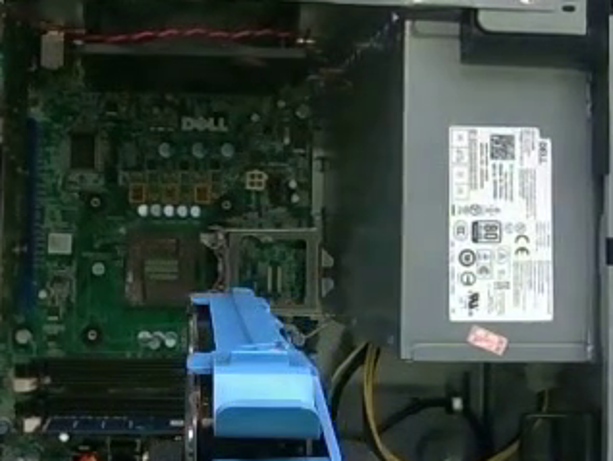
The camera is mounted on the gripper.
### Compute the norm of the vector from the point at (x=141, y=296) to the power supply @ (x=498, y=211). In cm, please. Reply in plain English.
Best guess: 20.6 centimeters.

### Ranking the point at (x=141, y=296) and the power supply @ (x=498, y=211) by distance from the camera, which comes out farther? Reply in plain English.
The point at (x=141, y=296) is more distant.

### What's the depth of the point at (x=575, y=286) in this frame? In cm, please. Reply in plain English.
32.4 centimeters from the camera.

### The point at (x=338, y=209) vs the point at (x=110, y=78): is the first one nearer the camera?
No

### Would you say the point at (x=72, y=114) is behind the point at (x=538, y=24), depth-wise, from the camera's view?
Yes

